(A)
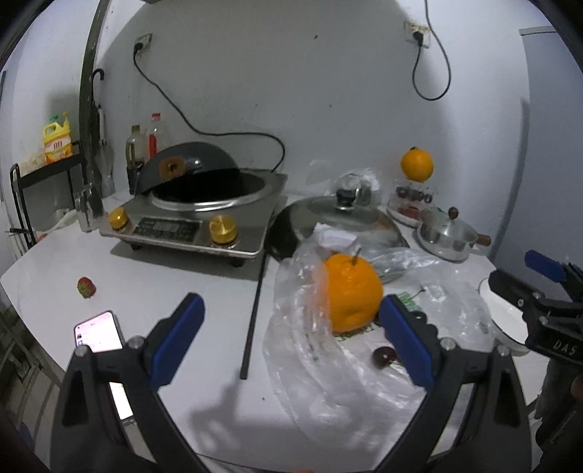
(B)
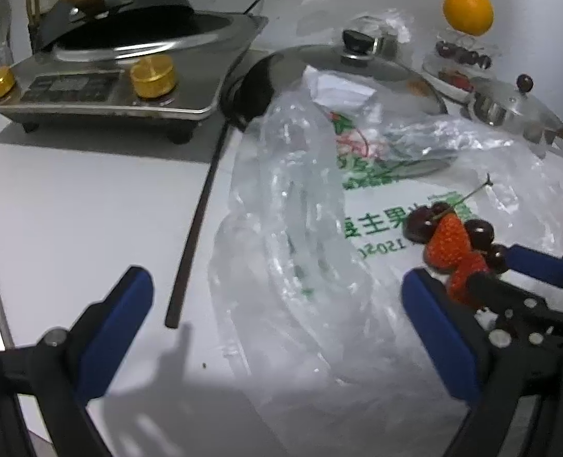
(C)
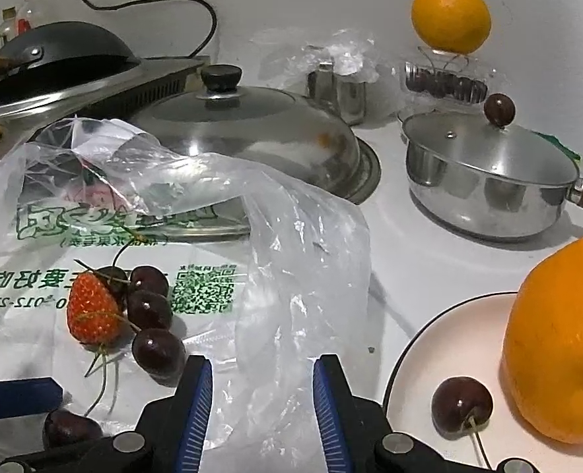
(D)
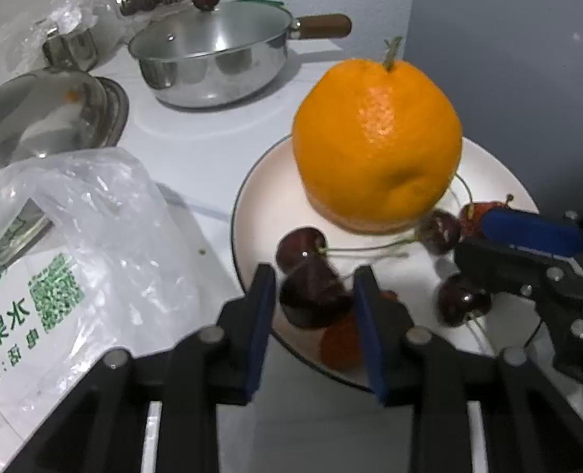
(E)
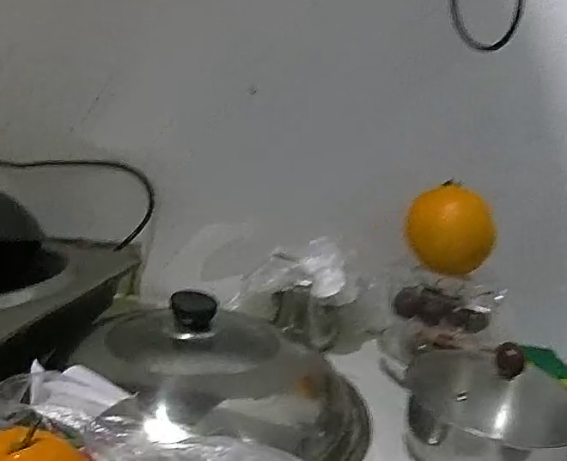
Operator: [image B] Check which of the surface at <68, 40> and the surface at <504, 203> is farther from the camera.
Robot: the surface at <68, 40>
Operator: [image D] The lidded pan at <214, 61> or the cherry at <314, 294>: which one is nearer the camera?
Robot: the cherry
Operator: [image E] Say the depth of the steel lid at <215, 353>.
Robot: 16.6 inches
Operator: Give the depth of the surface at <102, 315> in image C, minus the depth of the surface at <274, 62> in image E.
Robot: -18.6 inches
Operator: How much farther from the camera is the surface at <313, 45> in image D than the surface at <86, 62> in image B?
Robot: 4.0 inches
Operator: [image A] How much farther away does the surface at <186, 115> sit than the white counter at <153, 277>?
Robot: 12.3 inches
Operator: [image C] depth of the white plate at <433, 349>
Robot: 7.3 inches
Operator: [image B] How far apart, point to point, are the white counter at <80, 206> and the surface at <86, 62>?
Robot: 6.7 inches
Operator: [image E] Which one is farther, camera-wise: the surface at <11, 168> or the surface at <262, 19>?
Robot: the surface at <11, 168>
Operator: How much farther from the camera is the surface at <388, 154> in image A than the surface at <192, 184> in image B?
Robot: 14.5 inches
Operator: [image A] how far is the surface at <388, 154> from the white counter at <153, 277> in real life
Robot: 27.8 inches
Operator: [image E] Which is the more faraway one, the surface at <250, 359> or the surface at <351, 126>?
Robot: the surface at <351, 126>
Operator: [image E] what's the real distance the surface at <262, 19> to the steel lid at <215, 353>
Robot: 17.9 inches
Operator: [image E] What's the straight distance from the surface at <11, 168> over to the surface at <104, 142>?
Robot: 7.0 inches
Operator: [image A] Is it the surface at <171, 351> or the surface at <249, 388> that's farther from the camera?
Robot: the surface at <249, 388>
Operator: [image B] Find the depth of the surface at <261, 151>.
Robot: 7.9 inches
